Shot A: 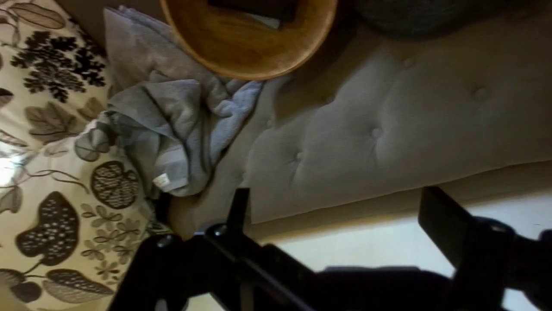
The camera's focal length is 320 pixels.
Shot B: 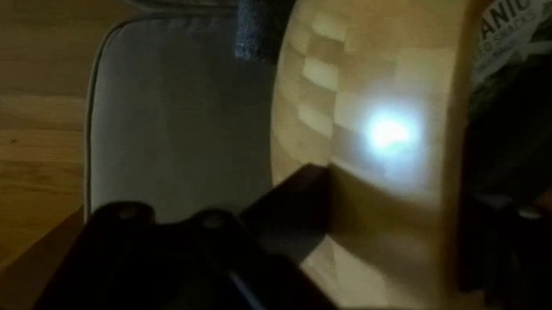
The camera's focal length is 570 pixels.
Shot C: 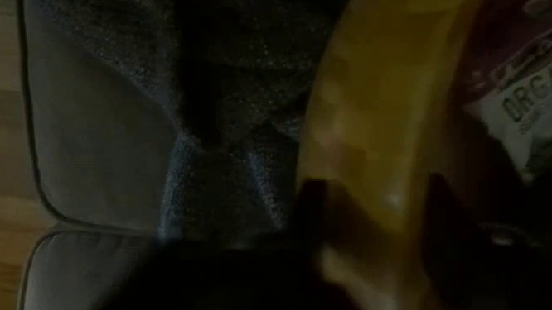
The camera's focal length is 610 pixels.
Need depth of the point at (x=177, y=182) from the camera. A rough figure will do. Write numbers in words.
sixteen inches
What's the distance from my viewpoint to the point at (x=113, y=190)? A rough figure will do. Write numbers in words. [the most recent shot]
eighteen inches
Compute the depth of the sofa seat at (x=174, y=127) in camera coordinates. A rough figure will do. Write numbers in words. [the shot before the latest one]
eighteen inches
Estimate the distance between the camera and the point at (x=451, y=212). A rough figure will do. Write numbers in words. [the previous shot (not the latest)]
five inches
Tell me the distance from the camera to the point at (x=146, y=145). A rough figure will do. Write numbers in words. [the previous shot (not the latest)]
eighteen inches
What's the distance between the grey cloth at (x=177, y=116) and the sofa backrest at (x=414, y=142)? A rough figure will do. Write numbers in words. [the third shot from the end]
twenty-one inches
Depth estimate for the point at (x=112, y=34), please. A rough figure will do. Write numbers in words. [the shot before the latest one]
nineteen inches
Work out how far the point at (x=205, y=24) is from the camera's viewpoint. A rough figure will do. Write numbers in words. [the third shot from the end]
twenty-three inches
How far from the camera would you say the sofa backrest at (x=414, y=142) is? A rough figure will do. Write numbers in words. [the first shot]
nineteen inches
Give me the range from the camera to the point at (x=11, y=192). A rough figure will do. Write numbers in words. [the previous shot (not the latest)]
thirty-seven inches
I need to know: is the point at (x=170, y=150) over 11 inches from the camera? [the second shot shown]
yes
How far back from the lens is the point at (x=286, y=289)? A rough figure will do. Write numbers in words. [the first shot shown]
three inches
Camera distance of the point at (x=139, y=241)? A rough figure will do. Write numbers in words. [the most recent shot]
eighteen inches
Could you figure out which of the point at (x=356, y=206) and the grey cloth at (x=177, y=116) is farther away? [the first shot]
the grey cloth at (x=177, y=116)
